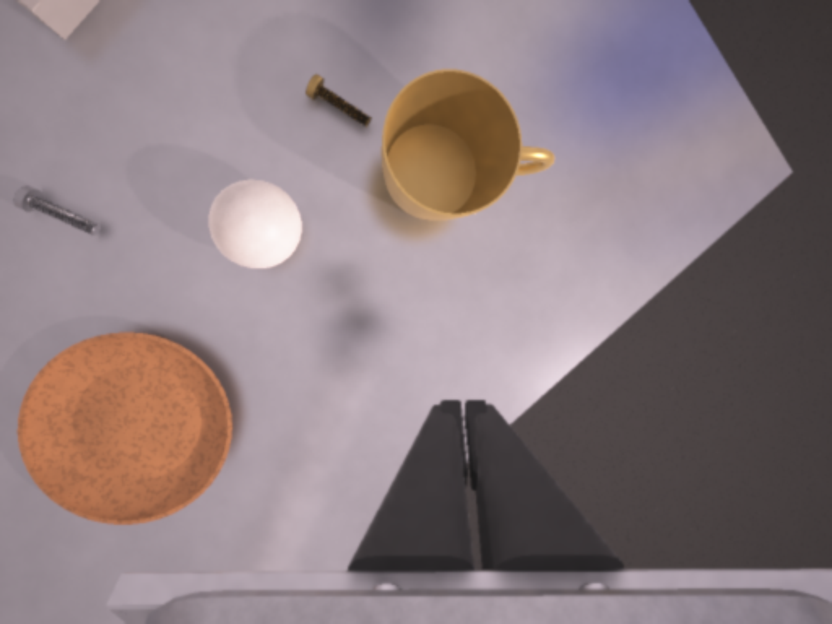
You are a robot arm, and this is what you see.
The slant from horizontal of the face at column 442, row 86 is 86 degrees.
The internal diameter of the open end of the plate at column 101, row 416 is 14.7 cm.
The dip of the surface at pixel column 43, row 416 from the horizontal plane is 33 degrees.
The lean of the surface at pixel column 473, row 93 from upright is 4 degrees.
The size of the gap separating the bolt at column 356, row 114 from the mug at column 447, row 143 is 2.3 cm.
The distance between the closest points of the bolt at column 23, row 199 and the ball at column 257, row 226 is 9.0 cm.
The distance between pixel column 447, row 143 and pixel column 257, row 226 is 18.1 cm.
